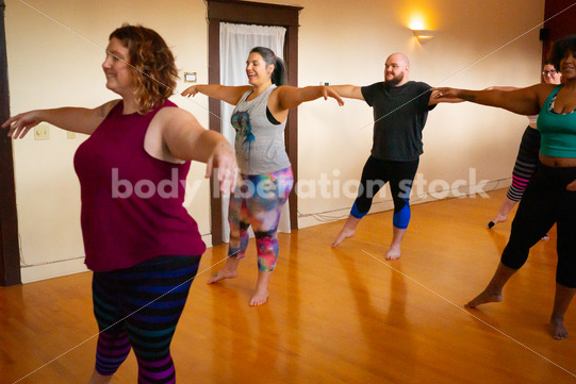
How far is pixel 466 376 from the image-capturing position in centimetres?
227

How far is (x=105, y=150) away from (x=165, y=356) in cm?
59

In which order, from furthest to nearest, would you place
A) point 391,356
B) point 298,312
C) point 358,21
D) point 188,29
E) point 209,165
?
1. point 358,21
2. point 188,29
3. point 298,312
4. point 391,356
5. point 209,165

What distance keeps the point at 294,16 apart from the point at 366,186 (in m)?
1.64

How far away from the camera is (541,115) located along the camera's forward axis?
97.1 inches

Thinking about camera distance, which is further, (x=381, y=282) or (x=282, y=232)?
(x=282, y=232)

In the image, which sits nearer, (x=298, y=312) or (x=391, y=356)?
(x=391, y=356)

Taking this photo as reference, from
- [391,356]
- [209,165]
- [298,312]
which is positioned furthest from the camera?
[298,312]

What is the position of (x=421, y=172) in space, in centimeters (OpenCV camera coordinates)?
(145, -21, 623)

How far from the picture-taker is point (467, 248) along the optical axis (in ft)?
14.2

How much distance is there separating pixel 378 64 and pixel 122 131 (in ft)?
14.5

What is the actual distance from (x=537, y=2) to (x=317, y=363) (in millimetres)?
6863

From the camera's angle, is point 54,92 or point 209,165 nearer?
point 209,165

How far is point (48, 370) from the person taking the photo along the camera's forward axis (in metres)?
2.35

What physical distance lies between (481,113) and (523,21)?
1.56 metres

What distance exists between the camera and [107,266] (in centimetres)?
149

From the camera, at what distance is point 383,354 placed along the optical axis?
2.47 metres

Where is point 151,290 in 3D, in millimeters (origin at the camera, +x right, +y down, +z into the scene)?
(-357, 259, 1508)

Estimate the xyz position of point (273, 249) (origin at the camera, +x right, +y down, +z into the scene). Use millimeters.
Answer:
(-81, 314, 3135)

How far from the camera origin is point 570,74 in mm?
2377

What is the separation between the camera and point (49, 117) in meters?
1.88

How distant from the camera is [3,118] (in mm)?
3358

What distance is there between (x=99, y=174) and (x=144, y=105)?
21 centimetres
